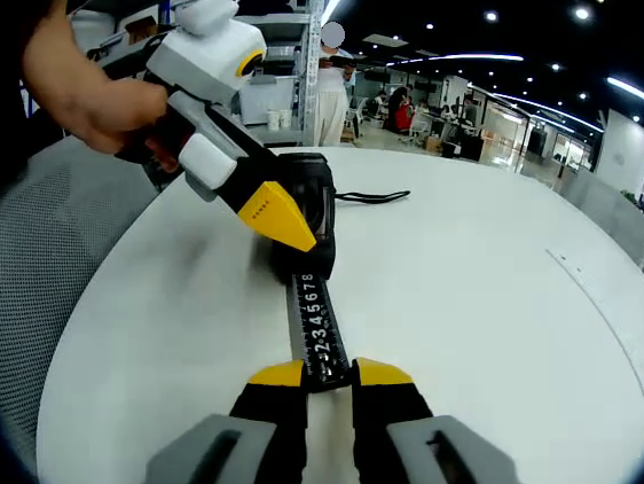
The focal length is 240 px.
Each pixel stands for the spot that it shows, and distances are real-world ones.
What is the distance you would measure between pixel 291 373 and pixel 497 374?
0.14 m

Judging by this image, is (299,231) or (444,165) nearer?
(299,231)

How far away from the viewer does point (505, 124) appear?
3.69 m

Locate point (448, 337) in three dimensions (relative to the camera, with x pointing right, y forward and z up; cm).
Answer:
(8.9, 14.6, -6.8)

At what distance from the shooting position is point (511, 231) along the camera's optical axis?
0.929 feet

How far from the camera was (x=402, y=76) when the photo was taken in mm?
4525

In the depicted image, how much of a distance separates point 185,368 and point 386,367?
11.9cm

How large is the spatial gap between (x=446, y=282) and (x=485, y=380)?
0.10 metres

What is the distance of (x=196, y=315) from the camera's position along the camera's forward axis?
153mm

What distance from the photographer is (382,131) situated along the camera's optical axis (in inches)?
177.13

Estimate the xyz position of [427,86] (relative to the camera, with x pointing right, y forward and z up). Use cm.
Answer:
(241.6, 442.6, 365.3)

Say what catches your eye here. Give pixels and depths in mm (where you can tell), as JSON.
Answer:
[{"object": "case", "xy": [307, 215]}, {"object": "blade", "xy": [319, 328], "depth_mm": 135}]

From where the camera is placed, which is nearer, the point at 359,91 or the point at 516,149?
the point at 516,149

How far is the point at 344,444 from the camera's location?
9.1cm

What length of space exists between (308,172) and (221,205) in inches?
6.85

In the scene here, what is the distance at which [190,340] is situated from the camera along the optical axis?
0.14 meters

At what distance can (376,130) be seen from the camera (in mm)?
4533
